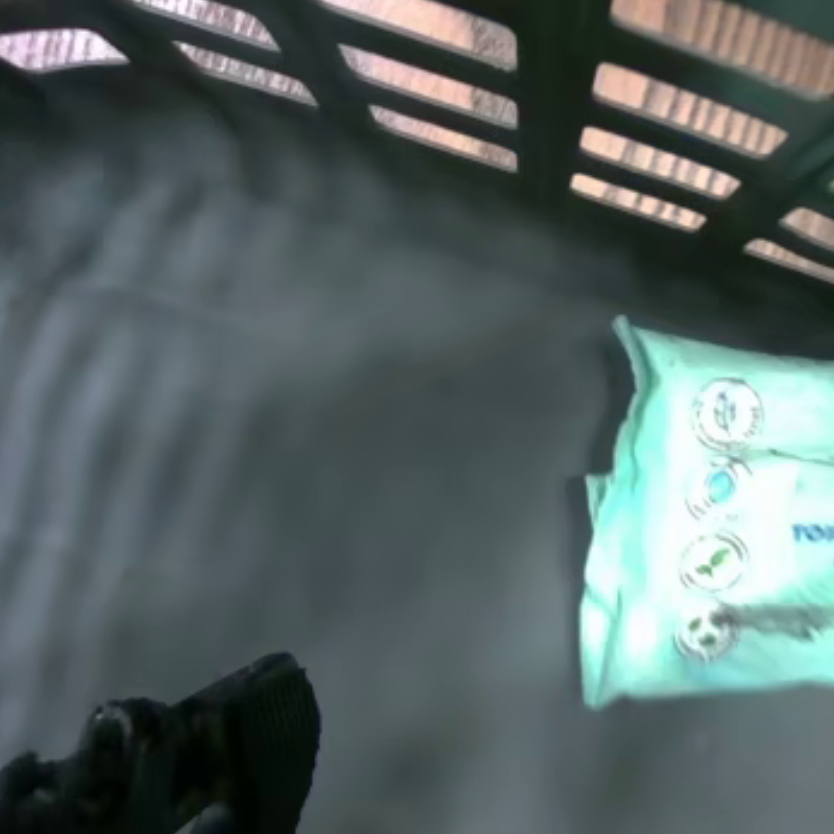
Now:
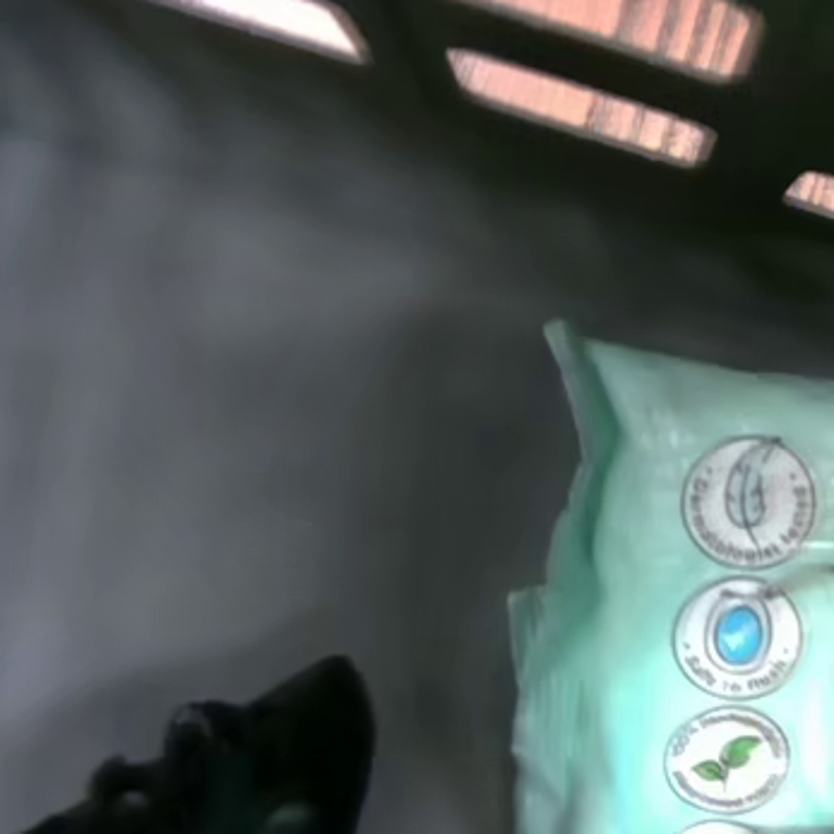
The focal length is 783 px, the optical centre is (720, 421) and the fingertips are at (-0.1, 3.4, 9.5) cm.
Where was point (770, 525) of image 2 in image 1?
[738, 427]
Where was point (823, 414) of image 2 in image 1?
[767, 366]
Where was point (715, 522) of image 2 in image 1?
[708, 425]
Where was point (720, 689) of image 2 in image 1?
[710, 520]
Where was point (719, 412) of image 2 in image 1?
[710, 364]
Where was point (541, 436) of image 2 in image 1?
[591, 389]
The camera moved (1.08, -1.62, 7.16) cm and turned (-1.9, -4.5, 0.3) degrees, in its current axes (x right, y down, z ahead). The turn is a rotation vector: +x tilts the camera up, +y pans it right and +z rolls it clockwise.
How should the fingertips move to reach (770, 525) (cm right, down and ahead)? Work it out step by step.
Same point in image 1: (738, 427)
Lens distortion: small
Without the rotation = (738, 427) rotated by (1.9, 4.5, -0.3) degrees = (800, 401)
Disparity in y = 401 - 525 = -124 px
Pixels from centre = 401 - 421 = -20 px
Depth = (focal length * move down - pixels from centre * move ahead) / disparity = (783 * (-1.62) - (-20) * 7.16) / (-124) = (-1268.46 - (-143.2)) / (-124) = -1125.26 / (-124) = 9.1 cm
Right of the camera = (x - centre x) * depth / focal length = (770 - 720) * 9.1 / 783 = 0.6 cm
Down from the camera = (y - centre y) * depth / focal length = (525 - 421) * 9.1 / 783 = 1.2 cm
Offset = (right, down, depth) - fingertips = (0.6, 1.2, 9.1) - (-0.1, 3.4, 9.5) = (0.7, -2.2, -0.4) cm
Between the fingers? no
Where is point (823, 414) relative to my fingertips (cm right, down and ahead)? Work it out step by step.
Same point in image 1: (767, 366)
Lens distortion: small
Without the rotation = (767, 366) rotated by (1.9, 4.5, -0.3) degrees = (829, 339)
Disparity in y = 339 - 414 = -75 px
Pixels from centre = 339 - 421 = -82 px
Depth = (focal length * move down - pixels from centre * move ahead) / disparity = (783 * (-1.62) - (-82) * 7.16) / (-75) = (-1268.46 - (-587.12)) / (-75) = -681.34 / (-75) = 9.1 cm
Right of the camera = (x - centre x) * depth / focal length = (823 - 720) * 9.1 / 783 = 1.2 cm
Down from the camera = (y - centre y) * depth / focal length = (414 - 421) * 9.1 / 783 = -0.1 cm
Offset = (right, down, depth) - fingertips = (1.2, -0.1, 9.1) - (-0.1, 3.4, 9.5) = (1.3, -3.5, -0.4) cm
Between the fingers? no
